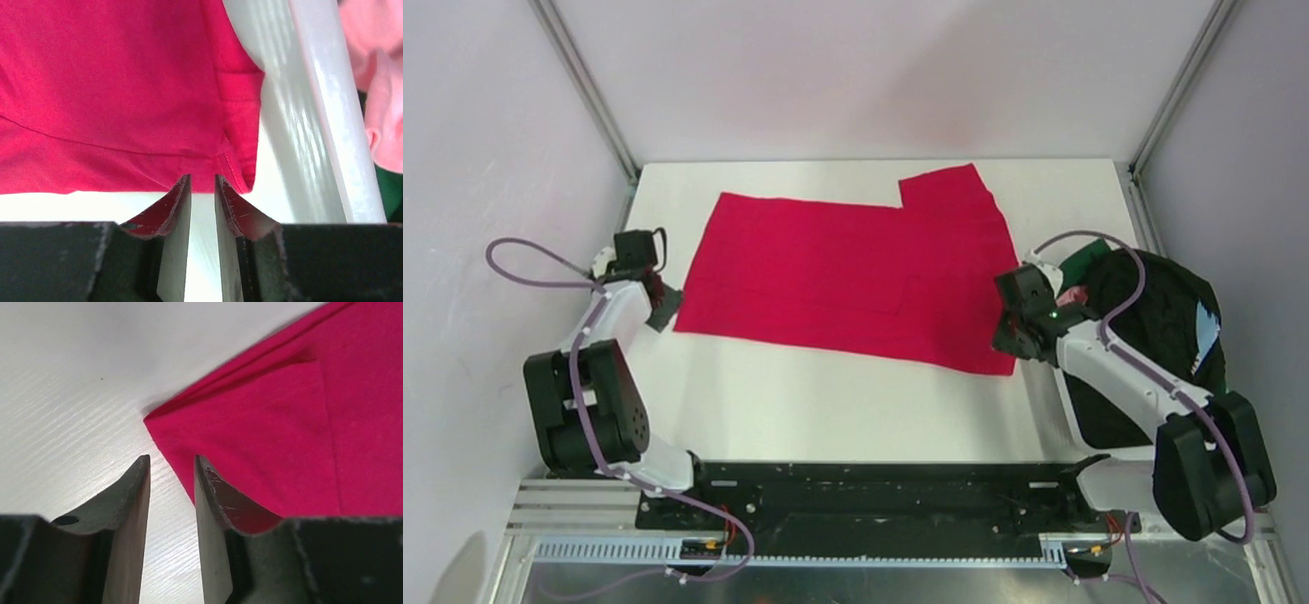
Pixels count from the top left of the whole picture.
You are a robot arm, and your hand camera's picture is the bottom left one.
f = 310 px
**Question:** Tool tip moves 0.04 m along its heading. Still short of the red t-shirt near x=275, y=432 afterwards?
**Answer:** yes

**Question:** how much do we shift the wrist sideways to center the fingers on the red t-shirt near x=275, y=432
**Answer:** 0.078 m to the right

